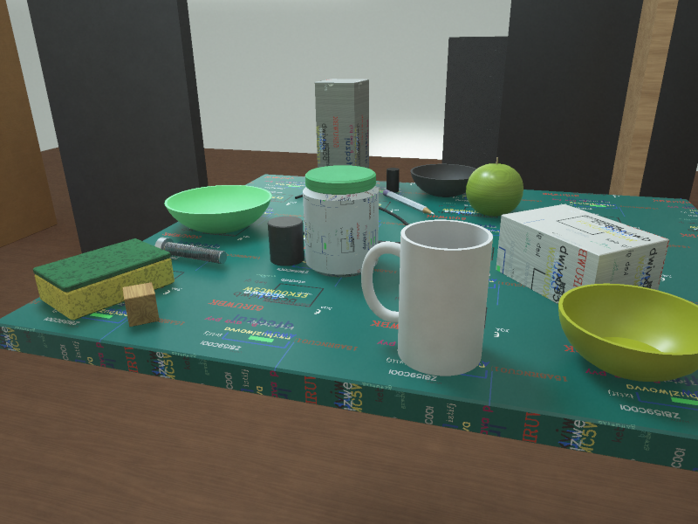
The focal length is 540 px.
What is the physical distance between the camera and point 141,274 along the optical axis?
0.563 meters

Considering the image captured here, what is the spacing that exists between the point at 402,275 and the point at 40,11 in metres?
2.059

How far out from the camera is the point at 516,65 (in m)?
2.147

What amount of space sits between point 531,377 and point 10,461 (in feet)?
5.161

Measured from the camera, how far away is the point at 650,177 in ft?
7.095

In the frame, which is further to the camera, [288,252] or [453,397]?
[288,252]

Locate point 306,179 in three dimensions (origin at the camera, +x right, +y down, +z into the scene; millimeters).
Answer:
(-46, -90, 588)

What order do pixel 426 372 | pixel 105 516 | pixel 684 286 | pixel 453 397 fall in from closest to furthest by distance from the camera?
1. pixel 453 397
2. pixel 426 372
3. pixel 684 286
4. pixel 105 516

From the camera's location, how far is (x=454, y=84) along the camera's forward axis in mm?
2707

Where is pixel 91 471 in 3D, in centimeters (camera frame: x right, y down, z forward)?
(-69.1, 56.0, 144.2)

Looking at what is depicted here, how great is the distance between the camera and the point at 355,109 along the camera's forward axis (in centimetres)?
87.0

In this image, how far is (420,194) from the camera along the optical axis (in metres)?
0.924

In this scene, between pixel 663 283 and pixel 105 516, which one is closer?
pixel 663 283

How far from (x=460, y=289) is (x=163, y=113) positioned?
1768mm

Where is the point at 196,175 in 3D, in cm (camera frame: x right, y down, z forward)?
(-55.6, -31.4, 196.7)

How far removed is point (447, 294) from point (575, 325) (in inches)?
4.10

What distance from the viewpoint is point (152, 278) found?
57.4 cm

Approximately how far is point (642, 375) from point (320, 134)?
644 mm

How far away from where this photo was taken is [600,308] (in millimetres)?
481

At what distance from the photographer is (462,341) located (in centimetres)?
41.9

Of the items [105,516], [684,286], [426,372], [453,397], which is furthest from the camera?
[105,516]

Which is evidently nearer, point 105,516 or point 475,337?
point 475,337

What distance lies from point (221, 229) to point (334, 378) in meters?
0.362
